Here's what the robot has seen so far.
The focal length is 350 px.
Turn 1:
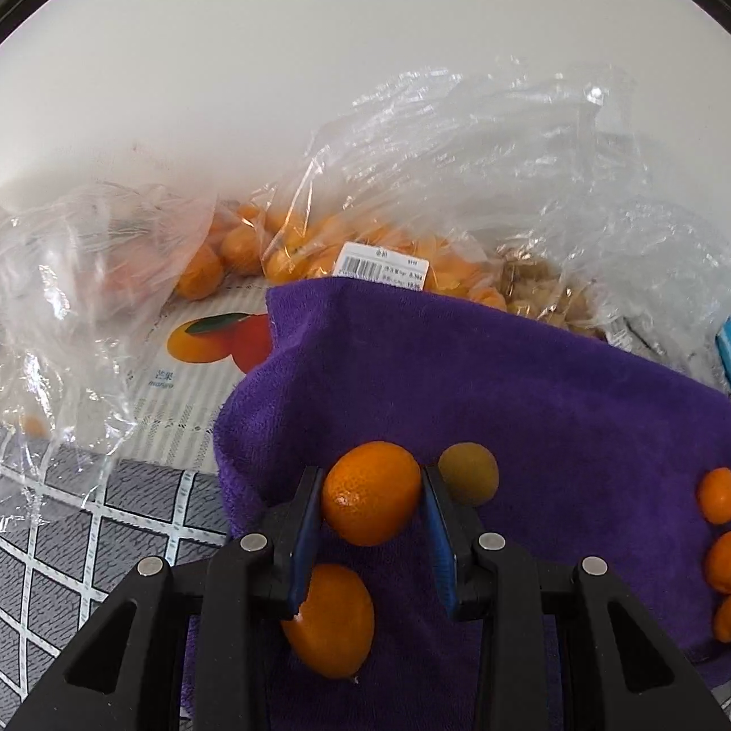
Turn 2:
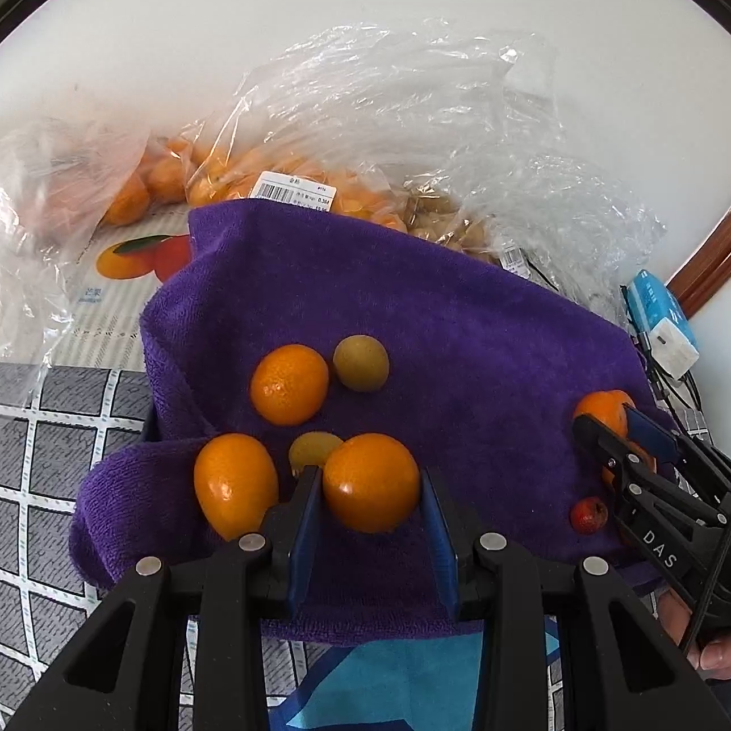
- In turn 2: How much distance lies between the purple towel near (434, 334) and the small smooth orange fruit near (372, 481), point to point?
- 0.129 m
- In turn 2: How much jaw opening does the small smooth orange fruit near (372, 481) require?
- 0.031 m
